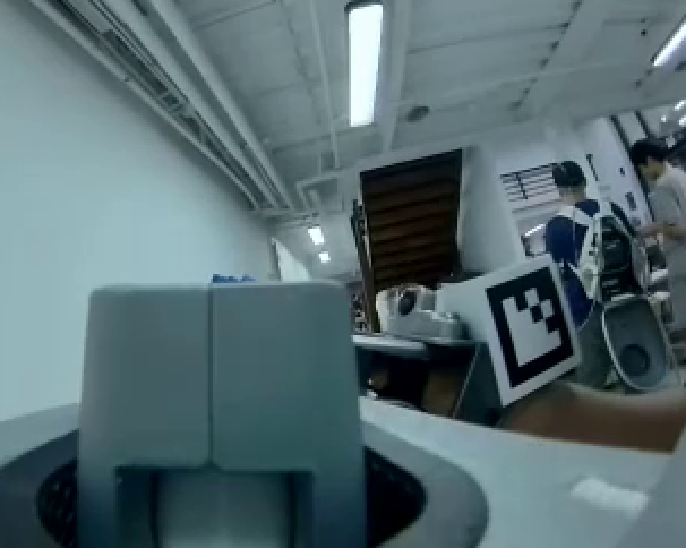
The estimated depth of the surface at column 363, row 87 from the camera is 2.1 m.
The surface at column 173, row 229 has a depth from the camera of 1.9 m.
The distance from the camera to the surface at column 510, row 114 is 3.7 m.
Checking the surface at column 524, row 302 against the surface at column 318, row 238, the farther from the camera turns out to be the surface at column 318, row 238.
